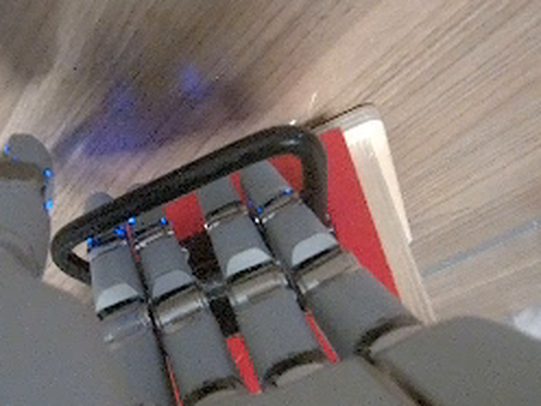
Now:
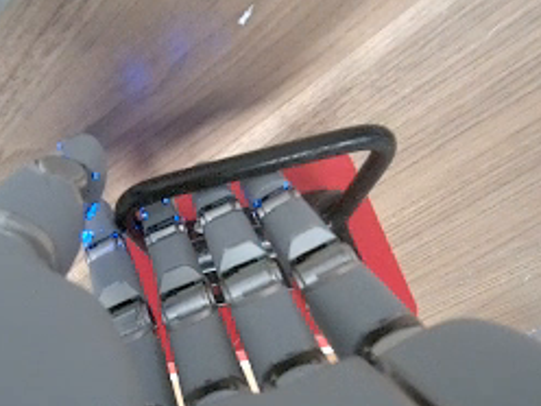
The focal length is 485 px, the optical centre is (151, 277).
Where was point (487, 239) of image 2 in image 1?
out of view
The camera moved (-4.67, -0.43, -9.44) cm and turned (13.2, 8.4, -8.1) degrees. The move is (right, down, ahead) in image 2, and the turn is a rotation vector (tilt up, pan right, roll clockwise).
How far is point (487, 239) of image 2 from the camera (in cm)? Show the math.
Same point in image 1: out of view, so can't triangulate
Depth ≈ 30.5 cm
